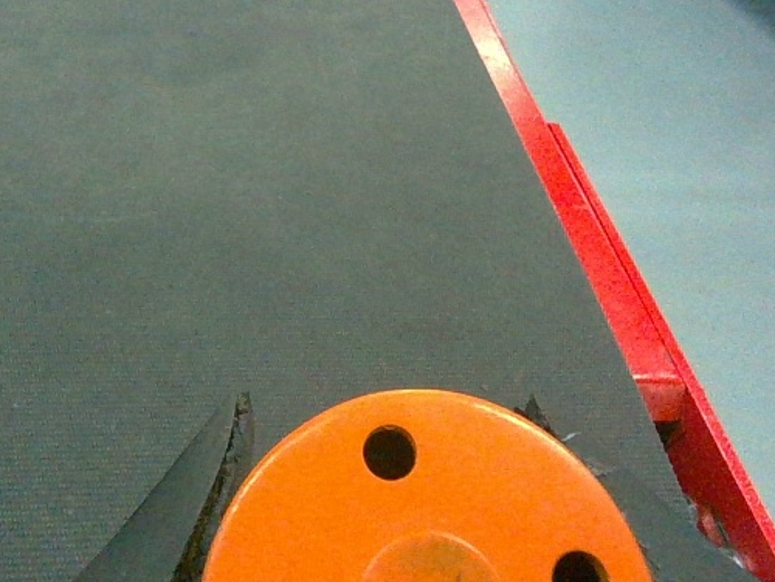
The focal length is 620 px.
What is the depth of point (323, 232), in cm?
35.3
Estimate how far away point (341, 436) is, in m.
0.069
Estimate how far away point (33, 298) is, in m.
0.298
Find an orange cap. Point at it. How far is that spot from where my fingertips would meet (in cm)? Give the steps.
Where the fingertips would meet: at (376, 419), depth ≈ 10.1 cm
Orange cap: at (428, 522), depth ≈ 6.5 cm
Forward = object depth - fingertip depth = 6.5 - 10.1 = -3.6 cm
Right of the fingertips ≈ 0.2 cm
Down from the fingertips ≈ 0.3 cm
Distance = √(forward² + right² + down²) = √((-3.6)² + 0.2² + 0.3²) = 3.6 cm
